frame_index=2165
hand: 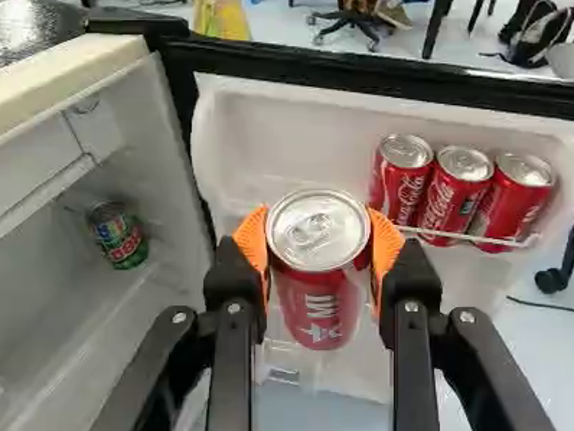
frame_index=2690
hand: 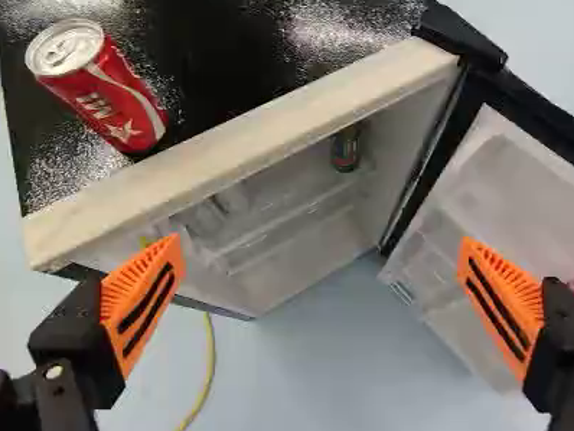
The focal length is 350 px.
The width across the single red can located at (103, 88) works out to 58 mm.
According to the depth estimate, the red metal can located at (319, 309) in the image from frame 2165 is 189 mm from the camera.
